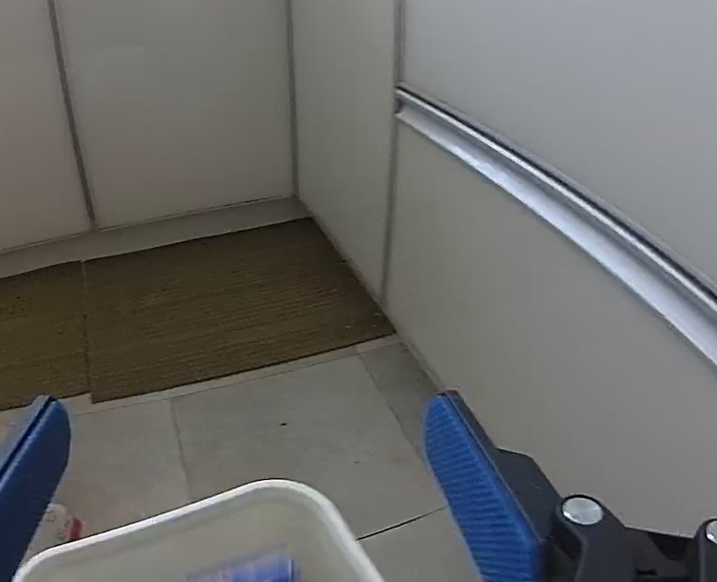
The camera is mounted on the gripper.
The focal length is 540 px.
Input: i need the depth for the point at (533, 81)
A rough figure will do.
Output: 41 cm
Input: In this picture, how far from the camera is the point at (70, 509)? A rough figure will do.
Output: 57 cm
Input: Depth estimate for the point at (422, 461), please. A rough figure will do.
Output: 69 cm
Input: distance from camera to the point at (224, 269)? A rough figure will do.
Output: 100 cm
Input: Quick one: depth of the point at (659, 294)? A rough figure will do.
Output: 34 cm
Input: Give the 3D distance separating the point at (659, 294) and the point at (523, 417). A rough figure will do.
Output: 22 cm
